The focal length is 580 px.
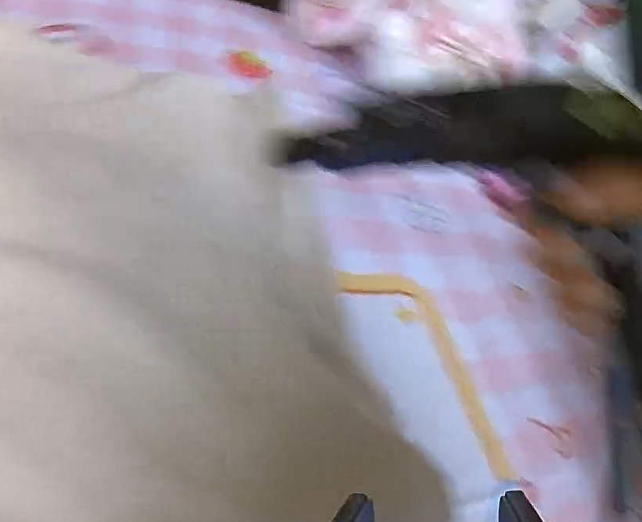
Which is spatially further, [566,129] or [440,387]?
[440,387]

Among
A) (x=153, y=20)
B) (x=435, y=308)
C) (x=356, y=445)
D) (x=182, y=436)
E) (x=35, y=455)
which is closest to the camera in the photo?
(x=35, y=455)

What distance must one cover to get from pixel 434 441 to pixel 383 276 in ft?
0.351

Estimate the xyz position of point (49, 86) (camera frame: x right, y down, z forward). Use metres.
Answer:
(-0.151, -0.100, 0.287)

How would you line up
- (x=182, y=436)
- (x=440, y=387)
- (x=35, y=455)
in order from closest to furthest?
(x=35, y=455), (x=182, y=436), (x=440, y=387)

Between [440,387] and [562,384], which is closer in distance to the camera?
[440,387]

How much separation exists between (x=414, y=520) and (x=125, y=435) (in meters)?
0.138

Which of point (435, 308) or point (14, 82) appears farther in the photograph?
point (435, 308)

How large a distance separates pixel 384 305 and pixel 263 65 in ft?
0.738

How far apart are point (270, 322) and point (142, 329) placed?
0.205 ft

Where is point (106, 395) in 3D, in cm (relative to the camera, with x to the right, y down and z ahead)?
(-8.7, 4.9, 21.6)

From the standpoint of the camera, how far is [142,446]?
209 millimetres

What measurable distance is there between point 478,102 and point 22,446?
207 mm

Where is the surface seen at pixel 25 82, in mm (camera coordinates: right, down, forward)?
(-163, -102, 278)

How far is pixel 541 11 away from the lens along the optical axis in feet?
2.056

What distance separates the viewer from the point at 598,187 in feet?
0.666

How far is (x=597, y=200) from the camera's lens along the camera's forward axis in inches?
8.04

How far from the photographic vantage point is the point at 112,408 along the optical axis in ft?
0.702

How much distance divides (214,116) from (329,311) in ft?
0.512

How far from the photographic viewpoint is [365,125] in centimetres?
22.5

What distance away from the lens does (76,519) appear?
179 millimetres

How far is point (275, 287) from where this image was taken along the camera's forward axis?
296 mm

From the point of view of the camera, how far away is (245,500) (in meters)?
0.214
